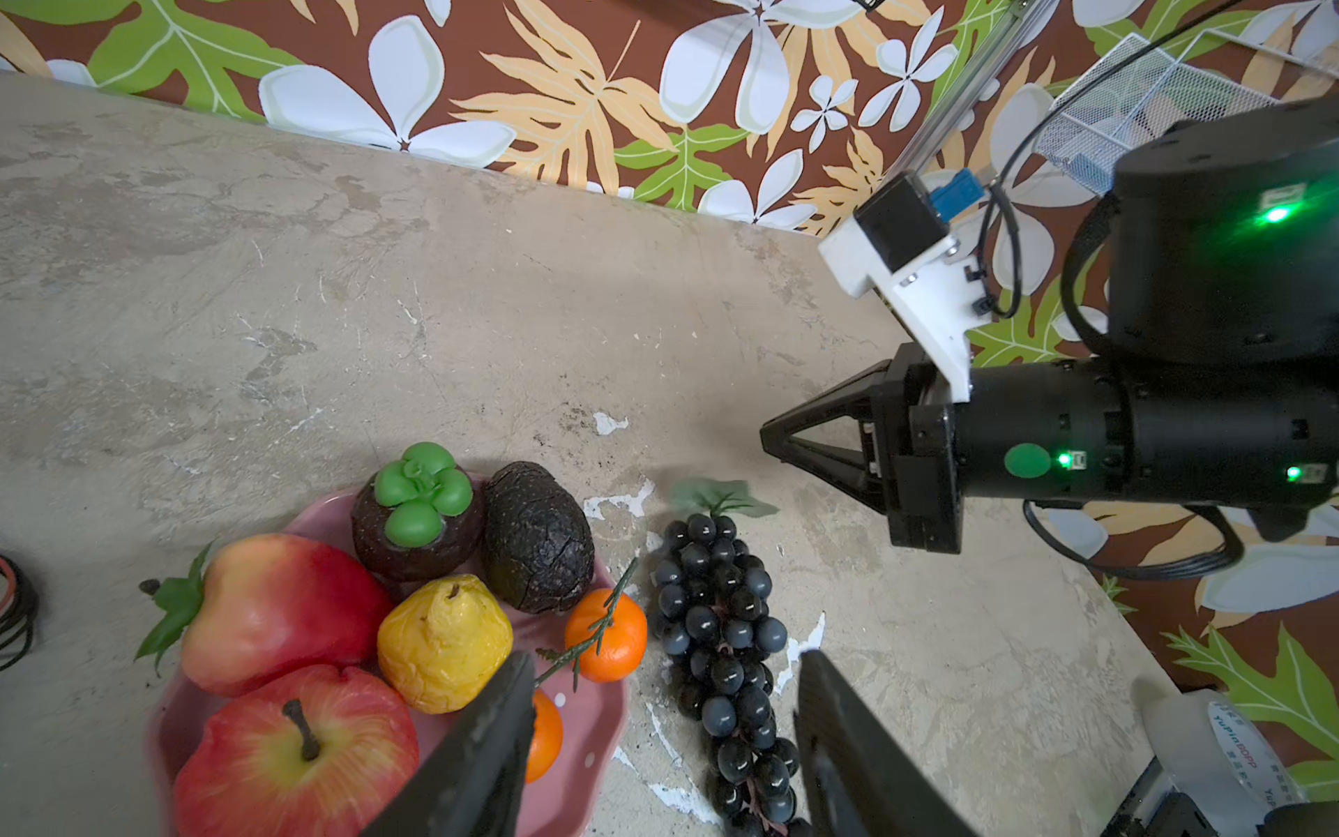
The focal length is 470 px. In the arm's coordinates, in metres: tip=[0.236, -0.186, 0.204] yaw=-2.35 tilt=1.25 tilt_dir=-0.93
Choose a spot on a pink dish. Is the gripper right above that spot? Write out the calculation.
Pink dish: at (560, 797)
Spot straight below the gripper: (502, 793)
Offset right in the picture ≈ 0.025 m
Offset up in the picture ≈ -0.002 m
Picture right, in the arm's axes = (cos(yaw), sin(yaw)) = (cos(-2.35), sin(-2.35)) = (-0.703, -0.711)
Picture up, in the arm's axes = (-sin(yaw), cos(yaw)) = (0.711, -0.703)
Move = offset right × picture right + offset up × picture up = 0.025 × (-0.703, -0.711) + (-0.002) × (0.711, -0.703) = (-0.019, -0.016) m
New position = tip + move = (0.236, -0.186) + (-0.019, -0.016) = (0.217, -0.202) m
Length of the move = √((-0.019)² + (-0.016)²) = 0.025 m
Lined up (within 0.02 m)? 0.025 ≥ 0.02, so no
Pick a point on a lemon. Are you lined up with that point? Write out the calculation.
Lemon: at (443, 637)
Spot straight below the gripper: (502, 793)
Offset right in the picture ≈ -0.045 m
Offset up in the picture ≈ 0.041 m
Picture right, in the arm's axes = (cos(yaw), sin(yaw)) = (cos(-2.35), sin(-2.35)) = (-0.703, -0.711)
Picture up, in the arm's axes = (-sin(yaw), cos(yaw)) = (0.711, -0.703)
Move = offset right × picture right + offset up × picture up = -0.045 × (-0.703, -0.711) + 0.041 × (0.711, -0.703) = (0.061, 0.003) m
New position = tip + move = (0.236, -0.186) + (0.061, 0.003) = (0.297, -0.183) m
Length of the move = √(0.061² + 0.003²) = 0.061 m
Lined up (within 0.02 m)? 0.061 ≥ 0.02, so no
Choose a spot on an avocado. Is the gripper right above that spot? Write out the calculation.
Avocado: at (537, 530)
Spot straight below the gripper: (502, 793)
Offset right in the picture ≈ -0.016 m (as if seen from straight overhead; perspective puts the point's pixel right of the landing spot)
Offset up in the picture ≈ 0.092 m
Picture right, in the arm's axes = (cos(yaw), sin(yaw)) = (cos(-2.35), sin(-2.35)) = (-0.703, -0.711)
Picture up, in the arm's axes = (-sin(yaw), cos(yaw)) = (0.711, -0.703)
Move = offset right × picture right + offset up × picture up = -0.016 × (-0.703, -0.711) + 0.092 × (0.711, -0.703) = (0.077, -0.053) m
New position = tip + move = (0.236, -0.186) + (0.077, -0.053) = (0.313, -0.239) m
Length of the move = √(0.077² + (-0.053)²) = 0.093 m
Lined up (within 0.02 m)? 0.093 ≥ 0.02, so no
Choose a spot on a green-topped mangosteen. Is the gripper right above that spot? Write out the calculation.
Green-topped mangosteen: at (415, 510)
Spot straight below the gripper: (502, 793)
Offset right in the picture ≈ -0.072 m
Offset up in the picture ≈ 0.088 m
Picture right, in the arm's axes = (cos(yaw), sin(yaw)) = (cos(-2.35), sin(-2.35)) = (-0.703, -0.711)
Picture up, in the arm's axes = (-sin(yaw), cos(yaw)) = (0.711, -0.703)
Move = offset right × picture right + offset up × picture up = -0.072 × (-0.703, -0.711) + 0.088 × (0.711, -0.703) = (0.113, -0.011) m
New position = tip + move = (0.236, -0.186) + (0.113, -0.011) = (0.349, -0.197) m
Length of the move = √(0.113² + (-0.011)²) = 0.114 m
Lined up (within 0.02 m)? 0.114 ≥ 0.02, so no
